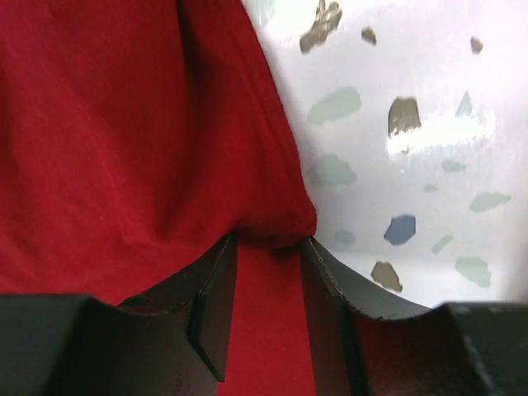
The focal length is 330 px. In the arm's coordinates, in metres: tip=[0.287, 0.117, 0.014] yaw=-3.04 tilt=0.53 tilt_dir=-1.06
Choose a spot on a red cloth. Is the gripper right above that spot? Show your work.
Red cloth: at (147, 144)
Going straight down, the gripper lands at: (267, 241)
Gap right in the picture ≈ -0.047 m
Gap up in the picture ≈ 0.046 m
Picture right, in the arm's axes = (cos(yaw), sin(yaw)) = (cos(-3.04), sin(-3.04)) = (-0.995, -0.101)
Picture up, in the arm's axes = (-sin(yaw), cos(yaw)) = (0.101, -0.995)
Move = gap right × picture right + gap up × picture up = -0.047 × (-0.995, -0.101) + 0.046 × (0.101, -0.995) = (0.051, -0.041) m
New position = tip + move = (0.287, 0.117) + (0.051, -0.041) = (0.338, 0.076) m
Length of the move = √(0.051² + (-0.041)²) = 0.065 m
Lined up (within 0.02 m)? 0.065 ≥ 0.02, so no
